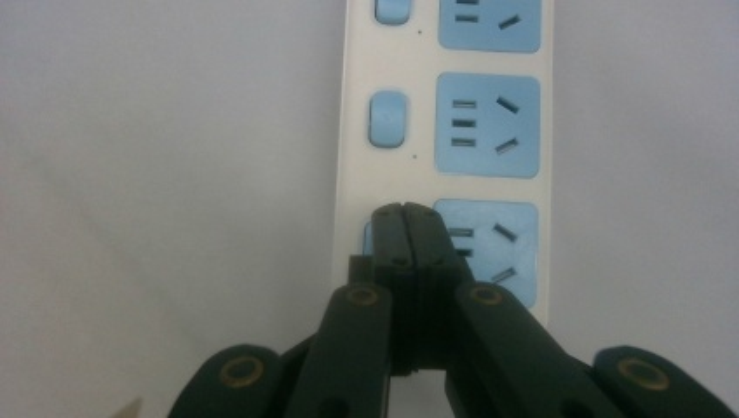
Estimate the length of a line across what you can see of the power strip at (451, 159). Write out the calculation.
Real span ≈ 7.0 cm
Endpoints: (339, 156), (550, 162)
Span in the image = √((550 − 339)² + (162 − 156)²) = 211 px
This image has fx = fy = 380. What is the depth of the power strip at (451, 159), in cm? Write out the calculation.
Depth = focal length × real span / span in the image = 380 × 7.0 / 211 = 12.6 cm
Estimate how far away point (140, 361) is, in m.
0.15
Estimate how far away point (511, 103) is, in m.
0.13
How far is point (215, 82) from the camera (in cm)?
15.5
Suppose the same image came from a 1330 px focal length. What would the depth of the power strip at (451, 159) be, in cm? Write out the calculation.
Depth = focal length × real span / span in the image = 1330 × 7.0 / 211 = 44.1 cm
